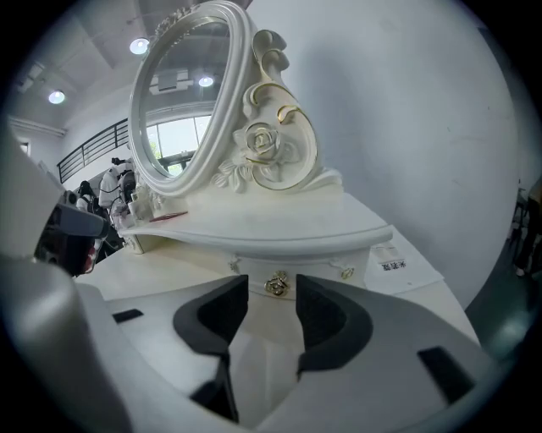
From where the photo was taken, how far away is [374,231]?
0.077 metres

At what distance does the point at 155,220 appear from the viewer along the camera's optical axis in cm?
26.9

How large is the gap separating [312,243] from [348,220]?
1.62 inches

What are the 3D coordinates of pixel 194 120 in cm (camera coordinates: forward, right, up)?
(264.9, -203.1, 252.2)

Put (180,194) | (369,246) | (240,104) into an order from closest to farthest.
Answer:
(369,246), (240,104), (180,194)

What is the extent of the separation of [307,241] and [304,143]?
6.24 inches

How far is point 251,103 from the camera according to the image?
0.170 meters

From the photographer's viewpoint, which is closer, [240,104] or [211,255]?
[240,104]

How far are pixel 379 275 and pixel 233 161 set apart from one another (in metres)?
0.294

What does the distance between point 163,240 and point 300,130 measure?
50.3 centimetres

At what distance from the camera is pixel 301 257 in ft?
0.334

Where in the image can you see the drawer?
(253,273)

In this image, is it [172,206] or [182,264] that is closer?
[182,264]

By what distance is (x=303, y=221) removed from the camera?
0.118m

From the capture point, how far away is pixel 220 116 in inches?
7.23

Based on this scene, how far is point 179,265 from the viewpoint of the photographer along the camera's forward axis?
23.5 cm

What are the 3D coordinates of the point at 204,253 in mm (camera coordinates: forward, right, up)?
(262, -148, -87)

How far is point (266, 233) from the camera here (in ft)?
0.354
